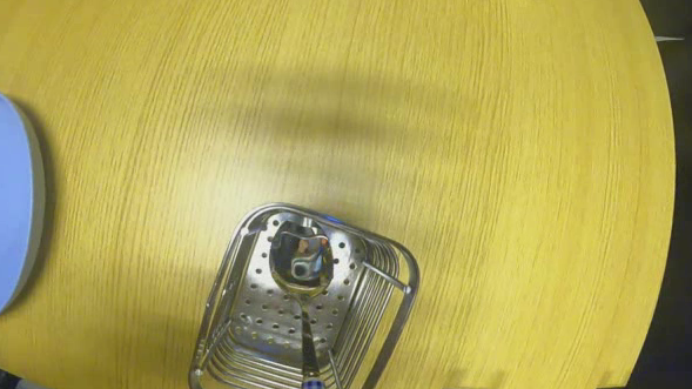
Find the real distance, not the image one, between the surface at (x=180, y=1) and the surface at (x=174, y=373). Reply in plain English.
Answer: Close to 15.4 cm.
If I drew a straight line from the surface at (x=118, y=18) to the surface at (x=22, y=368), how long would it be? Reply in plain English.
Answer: It's about 16.2 cm.
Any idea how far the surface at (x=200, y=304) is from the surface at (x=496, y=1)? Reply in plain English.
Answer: Just about 17.7 cm.
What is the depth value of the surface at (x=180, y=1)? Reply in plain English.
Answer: Roughly 11.7 cm from the viewpoint.
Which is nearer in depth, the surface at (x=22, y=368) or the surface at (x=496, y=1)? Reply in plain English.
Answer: Should be the surface at (x=22, y=368).
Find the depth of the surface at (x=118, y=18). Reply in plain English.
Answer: Roughly 11.3 cm from the viewpoint.
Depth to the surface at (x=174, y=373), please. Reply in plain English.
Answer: Approximately 10.9 cm.
